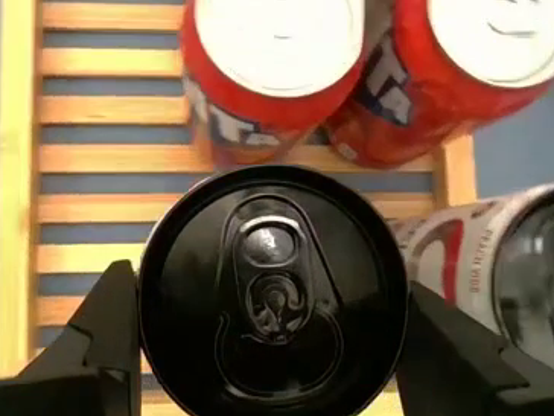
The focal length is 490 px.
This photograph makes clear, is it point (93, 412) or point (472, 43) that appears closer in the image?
point (93, 412)

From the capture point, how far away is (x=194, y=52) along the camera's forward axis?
0.166 meters

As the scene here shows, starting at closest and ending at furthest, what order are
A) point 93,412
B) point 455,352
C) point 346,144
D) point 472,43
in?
point 93,412
point 455,352
point 472,43
point 346,144

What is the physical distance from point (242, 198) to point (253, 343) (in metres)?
0.031

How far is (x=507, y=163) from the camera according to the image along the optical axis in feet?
1.001

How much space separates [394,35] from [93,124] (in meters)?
0.172

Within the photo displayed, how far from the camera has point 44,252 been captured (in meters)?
0.254

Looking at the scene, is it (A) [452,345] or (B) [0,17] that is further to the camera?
(B) [0,17]

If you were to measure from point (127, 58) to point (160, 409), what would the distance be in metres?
0.192

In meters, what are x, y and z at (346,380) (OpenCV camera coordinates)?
(0.014, 0.036, 0.104)

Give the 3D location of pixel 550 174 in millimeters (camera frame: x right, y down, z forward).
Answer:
(163, -20, 306)

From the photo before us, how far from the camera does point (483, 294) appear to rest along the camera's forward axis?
13.4 cm

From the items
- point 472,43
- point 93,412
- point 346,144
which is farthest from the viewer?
point 346,144

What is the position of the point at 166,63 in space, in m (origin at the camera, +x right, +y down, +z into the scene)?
(-0.064, -0.083, 0.285)

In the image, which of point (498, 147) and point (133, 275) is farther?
point (498, 147)

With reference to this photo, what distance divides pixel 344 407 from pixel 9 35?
10.38 inches

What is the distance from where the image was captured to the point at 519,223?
13.6 cm

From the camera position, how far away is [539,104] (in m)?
0.316

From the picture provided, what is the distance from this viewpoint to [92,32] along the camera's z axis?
285mm

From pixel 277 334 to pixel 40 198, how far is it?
0.678ft

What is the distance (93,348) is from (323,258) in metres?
0.055

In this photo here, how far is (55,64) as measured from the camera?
0.276 m

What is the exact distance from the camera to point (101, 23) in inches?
11.19
